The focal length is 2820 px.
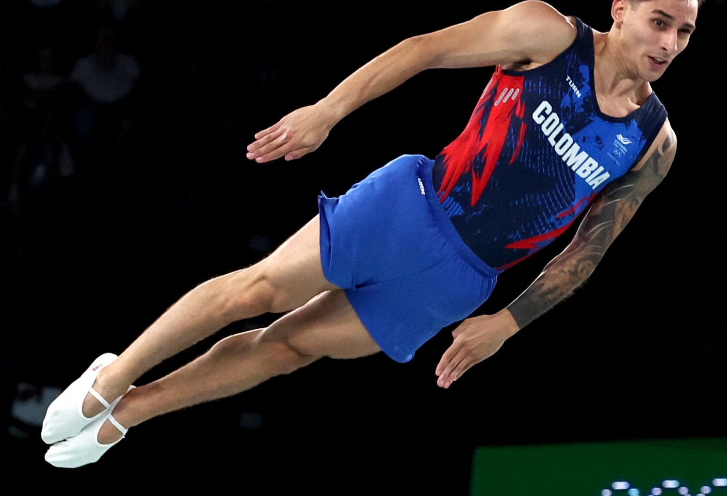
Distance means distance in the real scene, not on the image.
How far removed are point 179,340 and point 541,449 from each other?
11.5 feet

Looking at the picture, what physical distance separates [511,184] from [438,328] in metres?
0.56

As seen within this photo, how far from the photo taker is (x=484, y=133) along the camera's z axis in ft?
23.6

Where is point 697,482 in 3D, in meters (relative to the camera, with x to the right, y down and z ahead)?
(1.25, 0.88, 10.54)

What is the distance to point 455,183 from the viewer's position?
7.21m

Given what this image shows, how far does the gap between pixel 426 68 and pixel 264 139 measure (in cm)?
54

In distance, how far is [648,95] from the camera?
7.26 m

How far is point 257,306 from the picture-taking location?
6949mm

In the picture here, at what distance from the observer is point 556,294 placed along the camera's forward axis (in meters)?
7.33

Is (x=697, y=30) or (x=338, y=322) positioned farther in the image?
(x=697, y=30)

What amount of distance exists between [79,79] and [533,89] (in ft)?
9.37

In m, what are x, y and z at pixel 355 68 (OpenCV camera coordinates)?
(-0.03, -0.62, 9.77)

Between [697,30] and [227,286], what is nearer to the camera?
[227,286]

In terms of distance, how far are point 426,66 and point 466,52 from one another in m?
0.10

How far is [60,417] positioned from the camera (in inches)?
284

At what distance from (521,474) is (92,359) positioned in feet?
5.42

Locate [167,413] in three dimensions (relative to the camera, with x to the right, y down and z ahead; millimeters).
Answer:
(-670, 568, 9672)

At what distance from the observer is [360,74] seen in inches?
267

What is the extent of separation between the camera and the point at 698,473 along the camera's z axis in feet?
34.6

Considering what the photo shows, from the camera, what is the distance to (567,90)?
23.1 ft
